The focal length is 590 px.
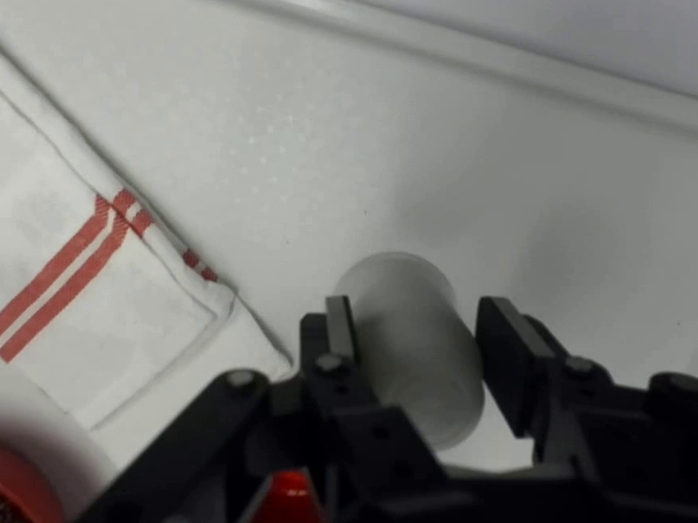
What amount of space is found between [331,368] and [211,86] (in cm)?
21.4

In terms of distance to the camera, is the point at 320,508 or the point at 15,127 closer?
the point at 320,508

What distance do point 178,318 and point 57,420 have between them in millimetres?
128

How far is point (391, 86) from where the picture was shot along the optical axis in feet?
0.953

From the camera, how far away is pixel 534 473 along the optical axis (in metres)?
0.101

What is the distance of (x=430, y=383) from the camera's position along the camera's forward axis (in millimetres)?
147

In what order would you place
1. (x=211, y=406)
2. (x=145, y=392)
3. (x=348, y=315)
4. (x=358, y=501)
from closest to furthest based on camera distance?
(x=358, y=501), (x=211, y=406), (x=348, y=315), (x=145, y=392)

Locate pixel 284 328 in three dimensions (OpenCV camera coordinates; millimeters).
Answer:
(-38, 39, 337)

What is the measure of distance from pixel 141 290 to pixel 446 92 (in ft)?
0.631

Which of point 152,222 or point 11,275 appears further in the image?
point 11,275

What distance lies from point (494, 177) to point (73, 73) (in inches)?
8.78

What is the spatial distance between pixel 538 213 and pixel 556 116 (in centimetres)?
4.8

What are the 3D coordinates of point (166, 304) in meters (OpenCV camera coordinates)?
(-0.101, 0.024, 0.319)

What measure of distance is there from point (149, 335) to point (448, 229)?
0.585 feet

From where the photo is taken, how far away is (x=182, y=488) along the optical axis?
89mm

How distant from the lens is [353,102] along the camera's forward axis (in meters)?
0.294

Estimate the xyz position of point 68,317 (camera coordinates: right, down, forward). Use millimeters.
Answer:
(-165, 33, 333)

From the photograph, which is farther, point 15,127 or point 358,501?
point 15,127

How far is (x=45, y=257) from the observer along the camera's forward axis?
321 millimetres

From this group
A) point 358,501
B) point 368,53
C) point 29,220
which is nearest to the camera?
point 358,501

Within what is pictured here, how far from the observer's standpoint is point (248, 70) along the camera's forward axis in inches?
11.47

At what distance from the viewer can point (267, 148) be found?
0.998 feet

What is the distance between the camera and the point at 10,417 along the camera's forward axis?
370 millimetres
